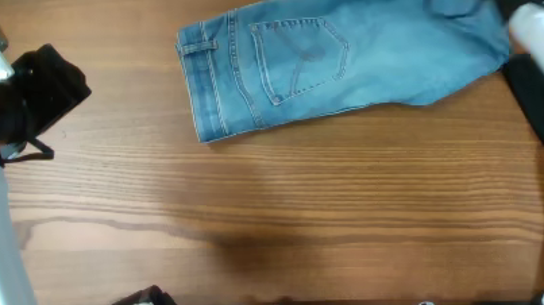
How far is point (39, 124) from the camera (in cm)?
60.4
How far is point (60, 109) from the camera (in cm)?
60.2
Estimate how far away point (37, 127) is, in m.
0.604
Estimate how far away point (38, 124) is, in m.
0.602
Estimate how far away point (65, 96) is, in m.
0.600
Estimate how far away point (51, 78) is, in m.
0.597
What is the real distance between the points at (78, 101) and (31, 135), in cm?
5.4
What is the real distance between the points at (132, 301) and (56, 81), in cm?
26.3
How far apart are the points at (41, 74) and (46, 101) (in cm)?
2.7
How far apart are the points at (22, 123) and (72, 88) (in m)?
0.071
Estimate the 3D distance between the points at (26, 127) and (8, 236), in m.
0.160
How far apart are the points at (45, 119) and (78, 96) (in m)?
0.039
